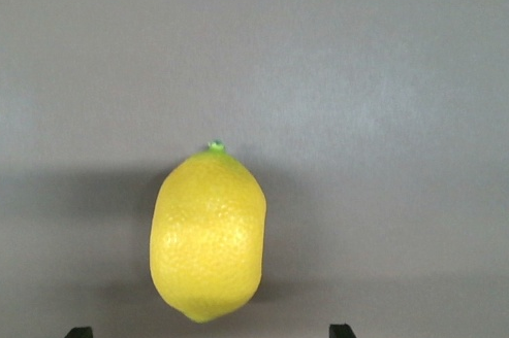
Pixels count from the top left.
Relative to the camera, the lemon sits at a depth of 189 millimeters.
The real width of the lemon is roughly 55 millimeters.
